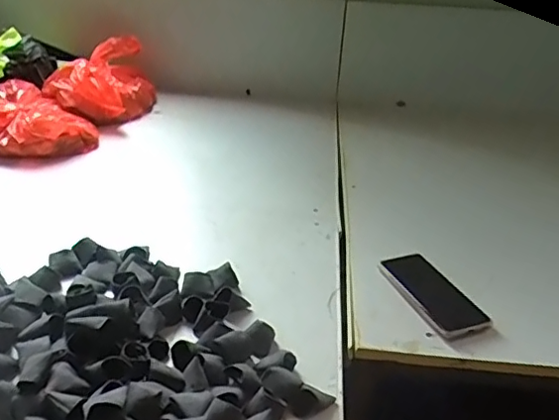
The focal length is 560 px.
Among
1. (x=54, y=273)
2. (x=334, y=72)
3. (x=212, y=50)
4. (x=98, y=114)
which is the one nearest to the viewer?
(x=54, y=273)

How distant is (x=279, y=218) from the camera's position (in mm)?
900

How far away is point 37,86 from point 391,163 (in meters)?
0.77

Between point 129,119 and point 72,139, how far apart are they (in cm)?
18.7

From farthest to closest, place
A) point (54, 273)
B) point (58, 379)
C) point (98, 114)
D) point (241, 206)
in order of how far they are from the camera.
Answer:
point (98, 114) → point (241, 206) → point (54, 273) → point (58, 379)

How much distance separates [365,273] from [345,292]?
0.04 m

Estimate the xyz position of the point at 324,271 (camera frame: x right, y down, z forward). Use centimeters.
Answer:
(6.4, 8.8, 80.2)

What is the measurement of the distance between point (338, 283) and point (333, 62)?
675 millimetres

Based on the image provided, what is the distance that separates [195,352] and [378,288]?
0.26 m

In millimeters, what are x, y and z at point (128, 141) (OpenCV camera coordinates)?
(-297, -136, 1106)

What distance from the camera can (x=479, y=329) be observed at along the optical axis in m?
0.68

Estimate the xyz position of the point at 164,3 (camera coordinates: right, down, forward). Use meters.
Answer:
(-0.300, -0.537, 1.460)

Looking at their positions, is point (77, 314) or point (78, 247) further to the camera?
point (78, 247)

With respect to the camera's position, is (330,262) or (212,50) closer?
(330,262)

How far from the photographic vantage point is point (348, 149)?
1.05 metres

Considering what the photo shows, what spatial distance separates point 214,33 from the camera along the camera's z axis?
1.45 metres

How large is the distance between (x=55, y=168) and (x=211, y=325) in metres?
0.53

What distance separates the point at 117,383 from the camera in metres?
0.55

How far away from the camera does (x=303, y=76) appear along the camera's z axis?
51.96 inches

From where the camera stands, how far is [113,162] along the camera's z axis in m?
1.02

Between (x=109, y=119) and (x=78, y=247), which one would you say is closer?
(x=78, y=247)

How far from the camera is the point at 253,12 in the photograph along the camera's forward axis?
1.32 metres

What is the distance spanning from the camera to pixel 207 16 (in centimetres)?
142.3
